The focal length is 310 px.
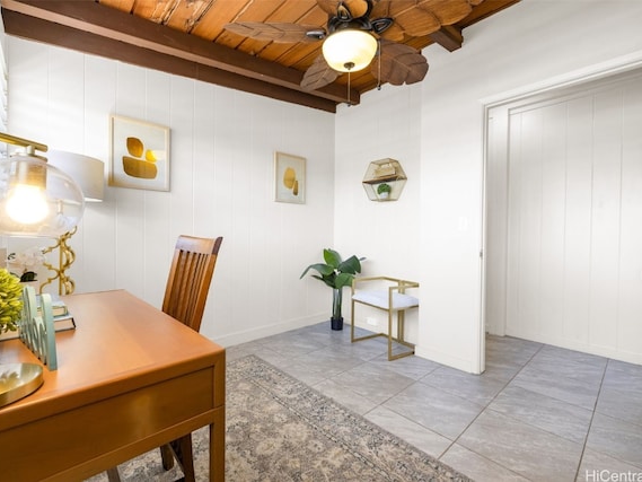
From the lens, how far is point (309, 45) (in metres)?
2.67

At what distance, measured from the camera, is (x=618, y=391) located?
2.22 meters

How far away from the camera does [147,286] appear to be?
2.65 metres

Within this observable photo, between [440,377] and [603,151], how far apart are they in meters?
2.52

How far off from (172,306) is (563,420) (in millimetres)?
2330

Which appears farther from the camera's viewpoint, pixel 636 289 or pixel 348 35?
pixel 636 289

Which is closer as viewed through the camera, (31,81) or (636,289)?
(31,81)

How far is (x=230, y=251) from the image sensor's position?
3.12 meters

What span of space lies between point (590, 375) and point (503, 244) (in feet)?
4.67

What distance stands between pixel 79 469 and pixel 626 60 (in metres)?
2.91

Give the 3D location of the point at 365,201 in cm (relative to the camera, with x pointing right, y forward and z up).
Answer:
(50, 361, 45)

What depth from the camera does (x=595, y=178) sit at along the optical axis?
2936 mm

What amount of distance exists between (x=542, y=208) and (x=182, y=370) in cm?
368

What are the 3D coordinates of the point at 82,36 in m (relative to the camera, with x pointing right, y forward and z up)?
(-1.78, 2.32, 1.52)

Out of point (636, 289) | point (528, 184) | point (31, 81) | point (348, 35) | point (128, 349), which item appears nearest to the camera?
point (128, 349)

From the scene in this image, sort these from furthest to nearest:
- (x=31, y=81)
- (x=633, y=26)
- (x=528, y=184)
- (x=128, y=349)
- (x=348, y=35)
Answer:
(x=528, y=184) → (x=31, y=81) → (x=633, y=26) → (x=348, y=35) → (x=128, y=349)

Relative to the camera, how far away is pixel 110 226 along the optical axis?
8.03ft

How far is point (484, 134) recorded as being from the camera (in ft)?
8.02

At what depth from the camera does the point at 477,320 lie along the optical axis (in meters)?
2.47

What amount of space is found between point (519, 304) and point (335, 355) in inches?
82.3

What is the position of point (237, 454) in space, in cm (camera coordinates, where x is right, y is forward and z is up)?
(-43, 159, -109)

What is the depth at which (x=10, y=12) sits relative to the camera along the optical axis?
2.05 meters

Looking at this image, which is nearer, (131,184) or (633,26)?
(633,26)
